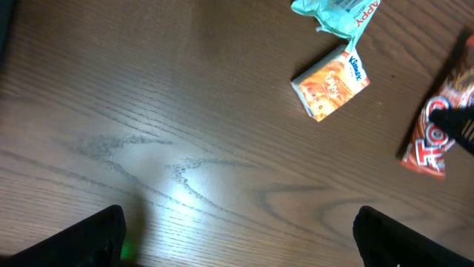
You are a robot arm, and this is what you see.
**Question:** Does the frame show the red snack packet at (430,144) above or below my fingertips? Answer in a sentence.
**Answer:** In the frame, the red snack packet at (430,144) is above the fingertips.

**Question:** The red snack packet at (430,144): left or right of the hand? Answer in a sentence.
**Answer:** To center on the red snack packet at (430,144), the arm must translate right.

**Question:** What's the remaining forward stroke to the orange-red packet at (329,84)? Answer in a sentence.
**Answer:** Projected onto the approach axis, the distance from the fingertips to the orange-red packet at (329,84) comes to 7.3 in.

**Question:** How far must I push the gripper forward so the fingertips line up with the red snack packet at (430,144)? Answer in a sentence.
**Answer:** For the fingertips to be even with the red snack packet at (430,144), the arm must advance 8.0 in.

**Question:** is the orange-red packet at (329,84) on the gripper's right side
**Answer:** yes

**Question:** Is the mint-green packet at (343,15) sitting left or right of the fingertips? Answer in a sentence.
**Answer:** To bring the tool in line with the mint-green packet at (343,15), nudge it right.

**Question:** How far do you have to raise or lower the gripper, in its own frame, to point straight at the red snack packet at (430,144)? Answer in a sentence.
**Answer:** For the arm to point straight at the red snack packet at (430,144), its up/down shift in gripper coordinates is 3.0 in down.

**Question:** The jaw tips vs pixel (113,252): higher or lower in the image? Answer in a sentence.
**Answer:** In the image, the jaw tips appear higher than pixel (113,252).

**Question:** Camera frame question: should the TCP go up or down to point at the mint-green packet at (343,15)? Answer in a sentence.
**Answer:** For the fingers to point right at the mint-green packet at (343,15), the wrist-cam view says move up.

